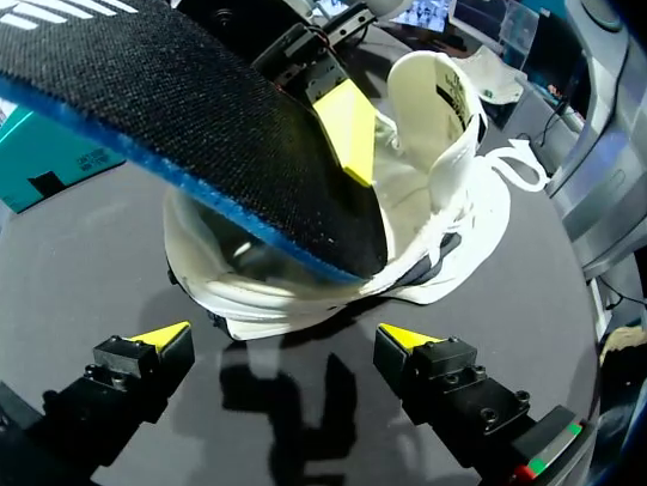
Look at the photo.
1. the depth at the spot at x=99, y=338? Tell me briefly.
Relative to the camera, the spot at x=99, y=338 sits at a depth of 0.152 metres.
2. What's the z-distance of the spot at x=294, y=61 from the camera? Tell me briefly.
Along the camera's viewing axis, the spot at x=294, y=61 is 0.115 metres out.
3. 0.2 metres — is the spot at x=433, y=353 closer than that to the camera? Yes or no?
Yes.
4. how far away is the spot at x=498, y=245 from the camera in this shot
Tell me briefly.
The estimated depth of the spot at x=498, y=245 from the camera is 0.234 metres.
